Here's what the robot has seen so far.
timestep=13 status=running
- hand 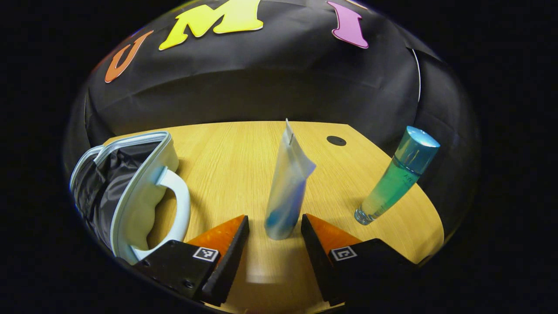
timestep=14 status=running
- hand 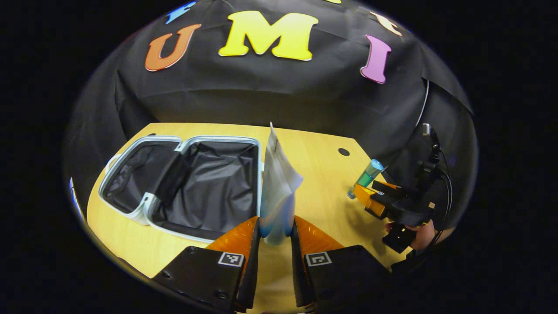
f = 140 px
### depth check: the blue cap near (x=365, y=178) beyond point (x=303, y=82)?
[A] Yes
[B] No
[B] No

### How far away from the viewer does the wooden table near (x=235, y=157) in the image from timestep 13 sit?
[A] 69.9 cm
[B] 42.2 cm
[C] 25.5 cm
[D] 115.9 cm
[C] 25.5 cm

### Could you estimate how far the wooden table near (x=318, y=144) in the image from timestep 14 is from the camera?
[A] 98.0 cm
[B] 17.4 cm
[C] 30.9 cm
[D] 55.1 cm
[D] 55.1 cm

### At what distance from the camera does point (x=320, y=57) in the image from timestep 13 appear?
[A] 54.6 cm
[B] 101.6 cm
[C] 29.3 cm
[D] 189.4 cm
[C] 29.3 cm

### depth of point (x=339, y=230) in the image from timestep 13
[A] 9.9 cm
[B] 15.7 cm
[A] 9.9 cm

